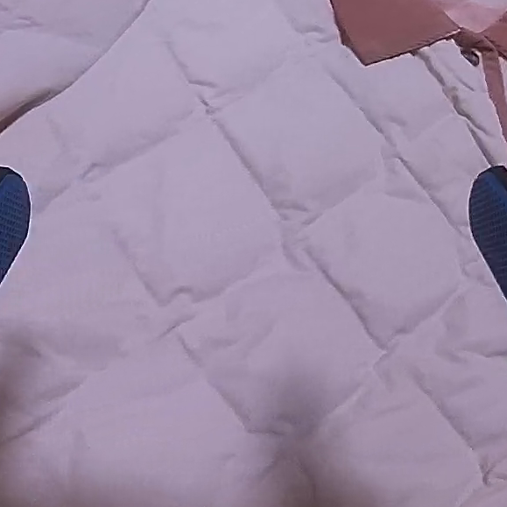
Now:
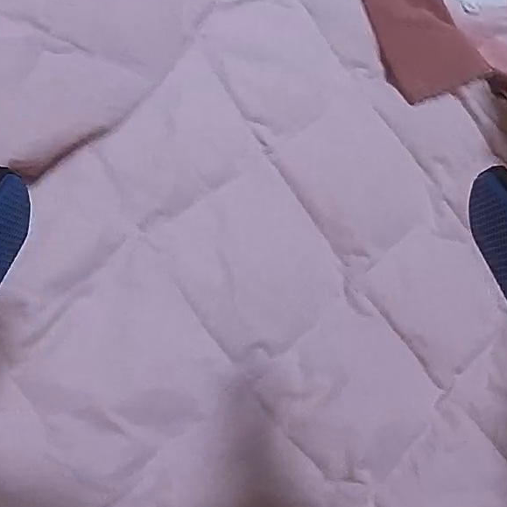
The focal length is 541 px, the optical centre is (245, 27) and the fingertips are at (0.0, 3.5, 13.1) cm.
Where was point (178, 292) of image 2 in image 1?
[111, 236]
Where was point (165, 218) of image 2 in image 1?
[104, 170]
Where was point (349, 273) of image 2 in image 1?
[287, 227]
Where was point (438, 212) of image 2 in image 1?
[390, 170]
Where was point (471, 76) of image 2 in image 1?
[436, 37]
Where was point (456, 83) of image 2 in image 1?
[418, 44]
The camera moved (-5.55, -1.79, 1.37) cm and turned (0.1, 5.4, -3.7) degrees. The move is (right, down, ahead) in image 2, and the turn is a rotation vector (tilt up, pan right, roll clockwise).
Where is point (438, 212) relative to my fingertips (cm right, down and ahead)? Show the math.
In image 1: (390, 170)
Lens distortion: too large to triangulate
Depth ≈ 25.3 cm
Right of the camera ≈ 9.9 cm
Down from the camera ≈ 9.5 cm
From the fingertips = (right, down, depth) − fingertips = (9.9, 9.5, 25.3) − (0.0, 3.5, 13.1) = (9.9, 6.0, 12.2) cm
Is that point where the fingertips would close? no
